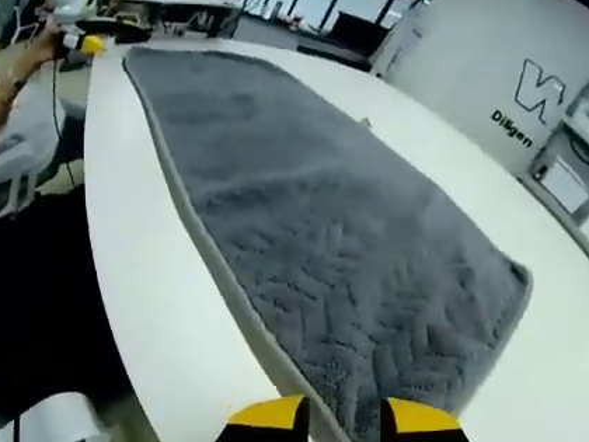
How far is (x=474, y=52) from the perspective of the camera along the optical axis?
82.49 inches

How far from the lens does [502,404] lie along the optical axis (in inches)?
5.80

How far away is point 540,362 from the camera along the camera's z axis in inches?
7.58

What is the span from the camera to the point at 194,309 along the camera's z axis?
14.7 cm

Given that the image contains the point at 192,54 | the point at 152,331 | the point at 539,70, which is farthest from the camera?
the point at 539,70

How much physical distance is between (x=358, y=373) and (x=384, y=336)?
34mm

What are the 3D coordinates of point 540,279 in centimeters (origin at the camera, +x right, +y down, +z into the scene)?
(36.1, 7.6, 32.4)

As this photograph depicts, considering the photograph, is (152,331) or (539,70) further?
(539,70)

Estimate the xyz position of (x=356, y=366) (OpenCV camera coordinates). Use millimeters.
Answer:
(31, 74, 137)

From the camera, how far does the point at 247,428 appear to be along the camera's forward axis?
7.5cm

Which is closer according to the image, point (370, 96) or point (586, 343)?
point (586, 343)

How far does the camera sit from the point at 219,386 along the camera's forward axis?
0.119 m

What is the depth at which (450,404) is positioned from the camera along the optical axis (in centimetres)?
12.9

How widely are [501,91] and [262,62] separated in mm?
2533

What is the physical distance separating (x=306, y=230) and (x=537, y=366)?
25.5cm

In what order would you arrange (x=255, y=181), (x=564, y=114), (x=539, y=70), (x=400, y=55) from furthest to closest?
(x=400, y=55)
(x=539, y=70)
(x=564, y=114)
(x=255, y=181)

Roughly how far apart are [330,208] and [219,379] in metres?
0.160

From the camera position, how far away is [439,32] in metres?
2.230

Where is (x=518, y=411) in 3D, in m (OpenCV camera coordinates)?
(0.168, 0.142, 0.144)

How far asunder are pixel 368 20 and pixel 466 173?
13.210 feet

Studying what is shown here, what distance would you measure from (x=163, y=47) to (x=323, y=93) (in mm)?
399

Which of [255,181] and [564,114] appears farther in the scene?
[564,114]

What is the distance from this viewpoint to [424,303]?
19.1 cm
